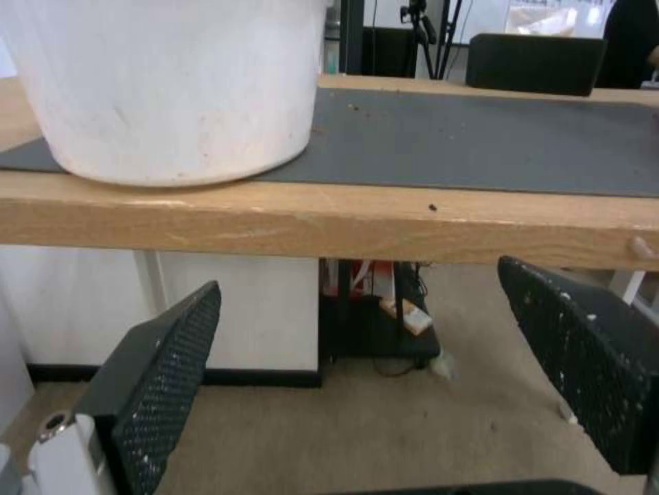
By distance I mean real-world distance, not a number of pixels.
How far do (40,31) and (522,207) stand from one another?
0.872 ft

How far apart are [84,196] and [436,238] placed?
0.659 feet

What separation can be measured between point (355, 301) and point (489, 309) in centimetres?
62.9

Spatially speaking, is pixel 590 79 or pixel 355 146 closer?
pixel 355 146

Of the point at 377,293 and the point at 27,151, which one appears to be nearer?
the point at 27,151

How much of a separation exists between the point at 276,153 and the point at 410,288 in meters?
1.290

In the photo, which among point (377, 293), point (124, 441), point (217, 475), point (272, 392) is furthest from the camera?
point (377, 293)

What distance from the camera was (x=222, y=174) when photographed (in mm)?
200

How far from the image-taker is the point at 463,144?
0.309 meters

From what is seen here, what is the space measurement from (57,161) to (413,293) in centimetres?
131.9

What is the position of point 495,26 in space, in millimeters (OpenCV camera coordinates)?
(1260, -1273, 2498)

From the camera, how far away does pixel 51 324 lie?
108.5 cm

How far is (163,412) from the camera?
7.9 cm

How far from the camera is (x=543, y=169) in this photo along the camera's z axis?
0.844 ft

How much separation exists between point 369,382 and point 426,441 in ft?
0.771

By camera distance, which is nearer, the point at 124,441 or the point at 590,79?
the point at 124,441

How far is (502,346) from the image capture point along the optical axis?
132.6 centimetres

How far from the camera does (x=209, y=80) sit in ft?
0.562

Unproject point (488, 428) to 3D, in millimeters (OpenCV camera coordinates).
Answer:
(502, 421, 1045)

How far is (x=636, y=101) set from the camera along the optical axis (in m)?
0.624

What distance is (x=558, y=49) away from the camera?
0.645m

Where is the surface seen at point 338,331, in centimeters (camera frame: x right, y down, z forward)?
(3.2, 22.4, 124.3)

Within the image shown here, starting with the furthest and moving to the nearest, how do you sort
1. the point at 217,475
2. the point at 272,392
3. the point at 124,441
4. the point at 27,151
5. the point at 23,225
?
the point at 272,392, the point at 217,475, the point at 27,151, the point at 23,225, the point at 124,441
